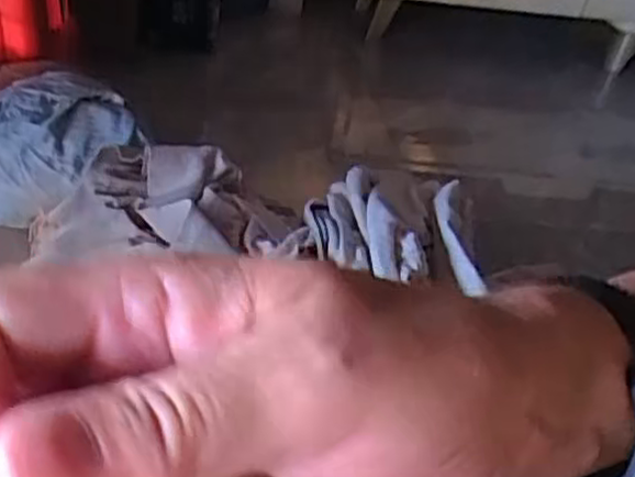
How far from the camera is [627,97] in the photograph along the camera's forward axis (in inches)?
71.35

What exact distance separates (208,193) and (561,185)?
3.960ft

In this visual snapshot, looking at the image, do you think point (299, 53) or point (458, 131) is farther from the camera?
point (458, 131)

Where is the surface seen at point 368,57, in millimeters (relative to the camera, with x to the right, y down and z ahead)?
(106, -395, 1797)

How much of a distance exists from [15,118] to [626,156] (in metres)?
1.354

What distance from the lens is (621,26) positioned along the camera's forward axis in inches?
67.82

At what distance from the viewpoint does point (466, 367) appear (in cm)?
15.3

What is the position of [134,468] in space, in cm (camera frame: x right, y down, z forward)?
(-3.0, 3.8, 12.5)

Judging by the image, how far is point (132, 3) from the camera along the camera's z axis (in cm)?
150.7

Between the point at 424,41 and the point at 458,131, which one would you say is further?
the point at 458,131

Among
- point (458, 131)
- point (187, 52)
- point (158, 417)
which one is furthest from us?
point (458, 131)

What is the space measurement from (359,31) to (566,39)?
457 millimetres

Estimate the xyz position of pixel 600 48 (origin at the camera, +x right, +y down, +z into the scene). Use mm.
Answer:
(582, -393, 1780)

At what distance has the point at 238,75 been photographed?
1663mm

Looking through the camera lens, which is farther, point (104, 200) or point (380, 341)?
point (104, 200)

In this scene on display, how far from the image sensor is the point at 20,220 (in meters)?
0.851

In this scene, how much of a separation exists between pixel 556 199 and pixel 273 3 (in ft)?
2.508

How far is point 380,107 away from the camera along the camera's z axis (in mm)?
1845

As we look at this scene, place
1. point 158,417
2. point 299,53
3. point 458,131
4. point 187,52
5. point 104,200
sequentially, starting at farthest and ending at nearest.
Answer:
1. point 458,131
2. point 299,53
3. point 187,52
4. point 104,200
5. point 158,417

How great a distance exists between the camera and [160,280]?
5.95 inches

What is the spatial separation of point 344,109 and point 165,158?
1.018 metres

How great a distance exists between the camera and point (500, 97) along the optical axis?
1.860 m

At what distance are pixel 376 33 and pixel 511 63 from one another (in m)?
0.290
